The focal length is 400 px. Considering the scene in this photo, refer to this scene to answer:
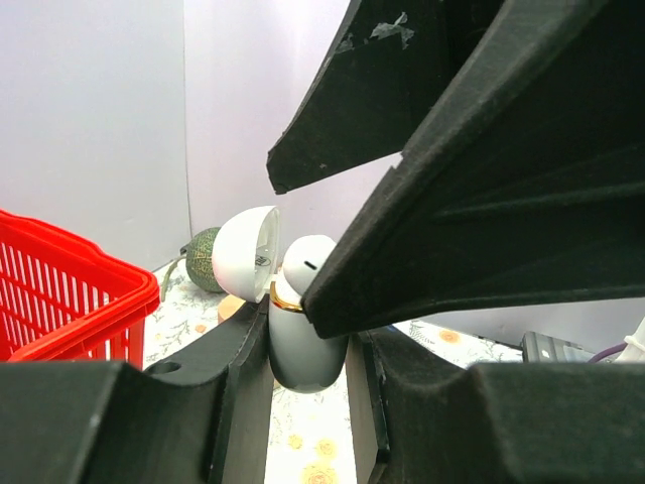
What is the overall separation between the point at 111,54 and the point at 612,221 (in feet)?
2.411

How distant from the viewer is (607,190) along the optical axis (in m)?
0.068

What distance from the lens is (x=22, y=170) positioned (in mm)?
546

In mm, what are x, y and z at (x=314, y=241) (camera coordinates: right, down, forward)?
(0, -1, 128)

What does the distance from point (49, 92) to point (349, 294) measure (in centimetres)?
64.8

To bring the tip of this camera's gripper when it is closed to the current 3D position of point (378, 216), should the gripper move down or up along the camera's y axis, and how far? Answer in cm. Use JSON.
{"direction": "up", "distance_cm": 2.3}

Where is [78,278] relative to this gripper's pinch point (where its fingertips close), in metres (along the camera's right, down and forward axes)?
(-0.233, 0.015, 0.238)

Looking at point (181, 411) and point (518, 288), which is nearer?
point (181, 411)

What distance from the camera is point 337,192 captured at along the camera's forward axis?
758 mm

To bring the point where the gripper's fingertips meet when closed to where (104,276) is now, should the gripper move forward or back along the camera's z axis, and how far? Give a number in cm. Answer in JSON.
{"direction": "forward", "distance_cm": 21.8}

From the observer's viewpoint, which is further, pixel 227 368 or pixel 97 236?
pixel 97 236

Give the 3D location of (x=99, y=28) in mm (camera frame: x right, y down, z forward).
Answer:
(-329, -331, 597)

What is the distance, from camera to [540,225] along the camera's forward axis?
0.248ft

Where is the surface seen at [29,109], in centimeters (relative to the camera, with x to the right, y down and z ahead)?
(-39.1, -18.7, 53.5)

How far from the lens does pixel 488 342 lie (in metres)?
0.701

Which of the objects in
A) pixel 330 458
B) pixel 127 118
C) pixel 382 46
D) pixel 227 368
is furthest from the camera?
pixel 127 118

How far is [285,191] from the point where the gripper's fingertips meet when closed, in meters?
0.042

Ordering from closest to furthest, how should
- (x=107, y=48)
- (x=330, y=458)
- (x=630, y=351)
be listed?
(x=630, y=351), (x=330, y=458), (x=107, y=48)

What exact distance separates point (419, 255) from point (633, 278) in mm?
41

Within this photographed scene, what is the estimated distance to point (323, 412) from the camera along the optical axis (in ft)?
1.735

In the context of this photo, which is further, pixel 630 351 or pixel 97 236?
pixel 97 236

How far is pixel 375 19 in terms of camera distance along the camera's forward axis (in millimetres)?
134

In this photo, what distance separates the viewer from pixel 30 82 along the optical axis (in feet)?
1.733

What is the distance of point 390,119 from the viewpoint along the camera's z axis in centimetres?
15.3

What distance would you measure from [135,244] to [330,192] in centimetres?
39.9

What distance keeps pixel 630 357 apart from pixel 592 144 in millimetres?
417

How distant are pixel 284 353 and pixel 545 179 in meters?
0.076
